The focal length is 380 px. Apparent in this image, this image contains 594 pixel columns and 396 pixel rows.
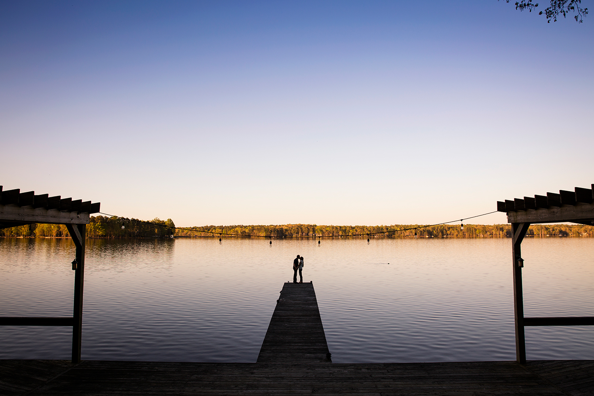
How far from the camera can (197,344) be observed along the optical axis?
14695mm

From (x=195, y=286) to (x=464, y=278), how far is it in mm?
24068

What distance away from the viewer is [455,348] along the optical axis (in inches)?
559

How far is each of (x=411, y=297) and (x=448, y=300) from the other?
231 cm

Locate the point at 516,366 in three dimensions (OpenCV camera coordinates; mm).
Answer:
(5244, 4034, 9148)

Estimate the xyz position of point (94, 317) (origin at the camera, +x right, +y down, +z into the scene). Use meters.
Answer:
(-10.16, 5.99, 19.22)

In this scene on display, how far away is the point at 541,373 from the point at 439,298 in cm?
1710

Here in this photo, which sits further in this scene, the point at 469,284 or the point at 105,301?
the point at 469,284

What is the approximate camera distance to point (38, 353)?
1345 cm

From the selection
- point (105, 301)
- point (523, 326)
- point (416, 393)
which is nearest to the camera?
point (416, 393)

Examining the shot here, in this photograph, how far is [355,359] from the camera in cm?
1288

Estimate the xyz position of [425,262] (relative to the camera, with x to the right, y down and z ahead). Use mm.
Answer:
(17861, 9027, 53406)

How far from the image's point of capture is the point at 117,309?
21328mm

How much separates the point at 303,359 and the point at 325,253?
64905 mm

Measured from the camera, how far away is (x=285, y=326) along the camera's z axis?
1388 centimetres

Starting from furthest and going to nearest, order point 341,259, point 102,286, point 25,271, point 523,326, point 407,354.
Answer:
point 341,259, point 25,271, point 102,286, point 407,354, point 523,326

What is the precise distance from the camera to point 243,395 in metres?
7.49

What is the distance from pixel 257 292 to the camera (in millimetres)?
27703

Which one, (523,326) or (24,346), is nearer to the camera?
(523,326)

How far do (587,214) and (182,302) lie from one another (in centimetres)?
2128

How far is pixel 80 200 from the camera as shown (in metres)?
9.59

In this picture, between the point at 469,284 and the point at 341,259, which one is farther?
the point at 341,259

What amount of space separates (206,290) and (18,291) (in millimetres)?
12651
